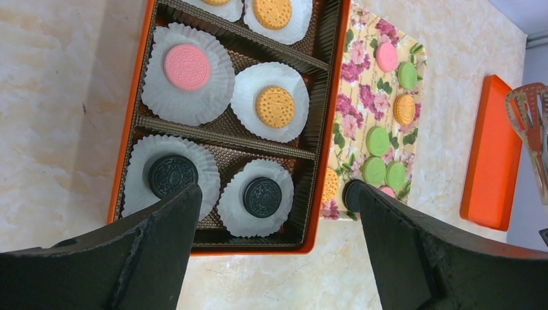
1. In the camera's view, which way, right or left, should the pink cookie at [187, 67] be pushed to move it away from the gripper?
Left.
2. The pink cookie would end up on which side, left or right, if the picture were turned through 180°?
Right.
